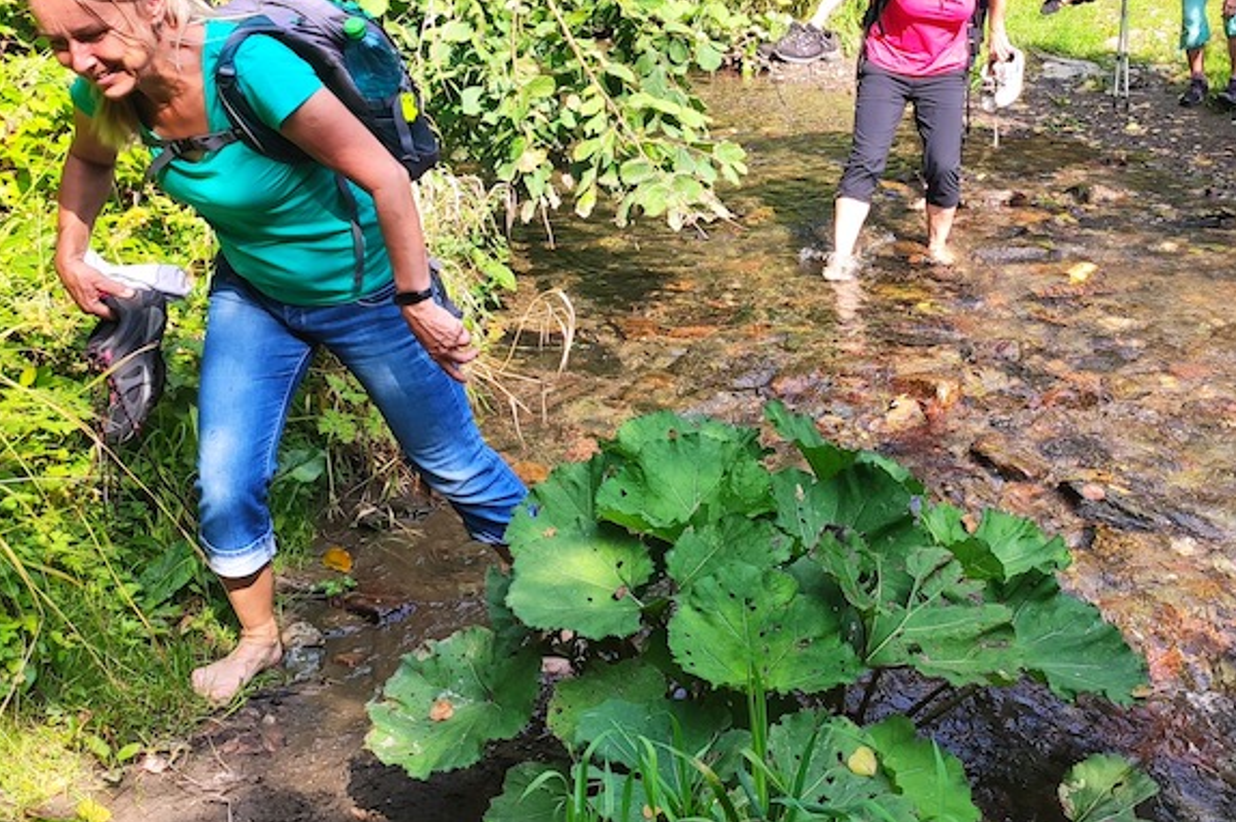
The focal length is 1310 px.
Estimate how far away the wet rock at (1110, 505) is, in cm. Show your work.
Endpoints: (1055, 492), (1153, 518)
Physical size ≈ 35.7 cm
Size in the image = √((1153 − 1055)² + (518 − 492)²) = 101 px
Distance from the camera = focal length × physical size / size in the image = 1310 × 35.7 / 101 = 463.0 cm
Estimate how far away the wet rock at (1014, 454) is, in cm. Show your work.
Endpoints: (972, 441), (1048, 477)
Physical size ≈ 31.8 cm
Size in the image = √((1048 − 972)² + (477 − 441)²) = 84 px
Distance from the camera = focal length × physical size / size in the image = 1310 × 31.8 / 84 = 495.9 cm
